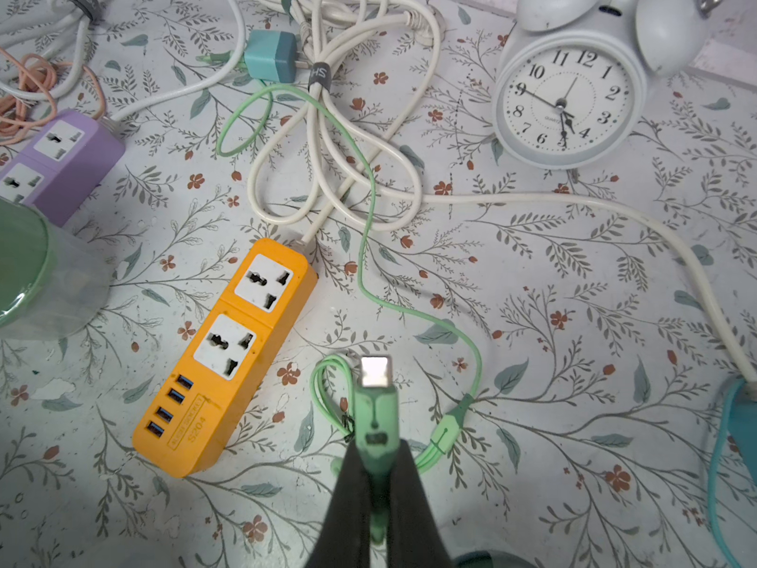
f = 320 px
Prompt: I'm about to grab the orange power strip at (181, 434). How wide is it (centimeters)? Roughly is fine.
Response: approx. 6 cm

Prompt: Tell me the distance from the viewpoint to the white alarm clock at (585, 54). [centimeters] Roughly is fine.
Response: approx. 21 cm

